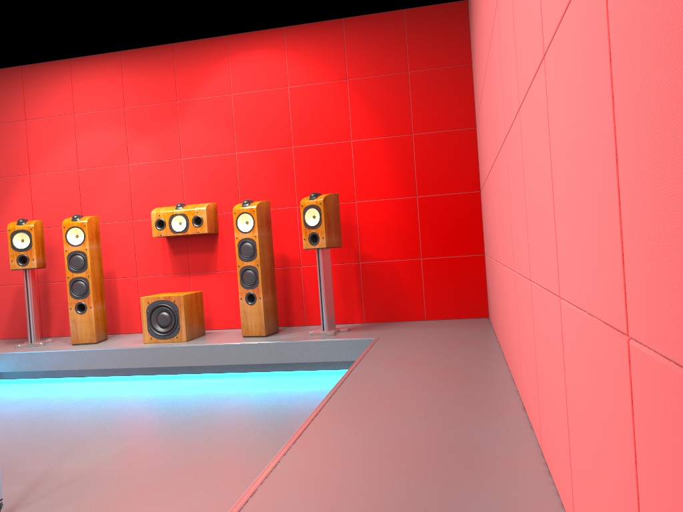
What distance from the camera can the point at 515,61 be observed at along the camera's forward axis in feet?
5.63

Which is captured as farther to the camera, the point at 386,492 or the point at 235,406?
the point at 235,406

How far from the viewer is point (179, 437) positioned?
2.95 meters

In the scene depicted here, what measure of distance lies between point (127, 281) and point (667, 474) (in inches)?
203

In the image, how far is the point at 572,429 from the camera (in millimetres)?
1176

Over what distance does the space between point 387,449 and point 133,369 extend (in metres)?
3.30

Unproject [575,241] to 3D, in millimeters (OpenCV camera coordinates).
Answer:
(404, -26, 1022)

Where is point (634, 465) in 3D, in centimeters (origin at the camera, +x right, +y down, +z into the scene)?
(37, 26, 74)

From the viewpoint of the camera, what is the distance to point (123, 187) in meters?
5.24

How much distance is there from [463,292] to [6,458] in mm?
3248

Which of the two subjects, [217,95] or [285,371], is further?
[217,95]

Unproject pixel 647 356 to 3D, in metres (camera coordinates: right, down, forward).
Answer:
(0.34, 0.11, 0.66)

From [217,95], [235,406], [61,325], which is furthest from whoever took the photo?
[61,325]

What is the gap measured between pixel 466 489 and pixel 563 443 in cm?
32

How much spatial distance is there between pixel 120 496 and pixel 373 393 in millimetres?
1076

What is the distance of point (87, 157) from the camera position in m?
5.30

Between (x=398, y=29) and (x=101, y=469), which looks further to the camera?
(x=398, y=29)

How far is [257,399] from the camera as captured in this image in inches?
141

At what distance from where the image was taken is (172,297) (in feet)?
14.8

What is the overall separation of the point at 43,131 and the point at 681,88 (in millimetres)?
5806

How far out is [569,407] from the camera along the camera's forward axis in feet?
3.90

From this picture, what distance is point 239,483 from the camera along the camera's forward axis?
230 cm

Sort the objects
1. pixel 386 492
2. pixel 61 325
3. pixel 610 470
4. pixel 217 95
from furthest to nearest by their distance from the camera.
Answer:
pixel 61 325 > pixel 217 95 > pixel 386 492 > pixel 610 470
